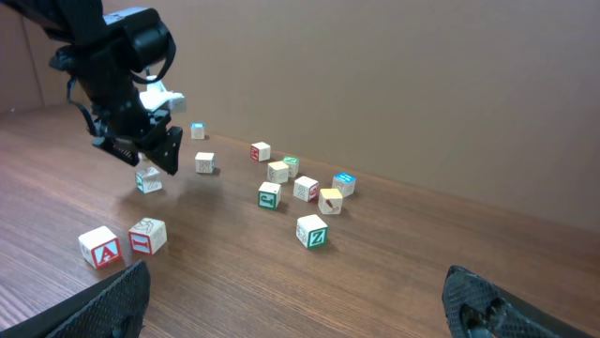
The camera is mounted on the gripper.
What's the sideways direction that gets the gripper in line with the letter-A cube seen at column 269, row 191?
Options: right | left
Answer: left
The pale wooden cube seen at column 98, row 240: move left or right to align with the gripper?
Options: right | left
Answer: right
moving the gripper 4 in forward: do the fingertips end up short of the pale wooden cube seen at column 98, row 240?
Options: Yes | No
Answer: Yes
